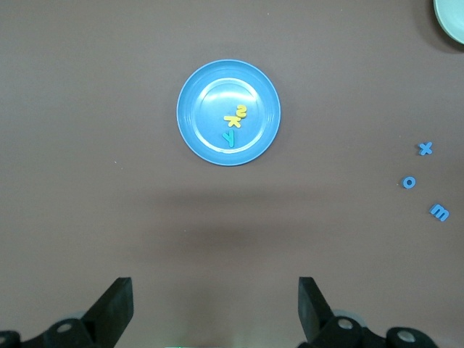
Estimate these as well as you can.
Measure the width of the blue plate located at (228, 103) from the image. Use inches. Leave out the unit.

7.7

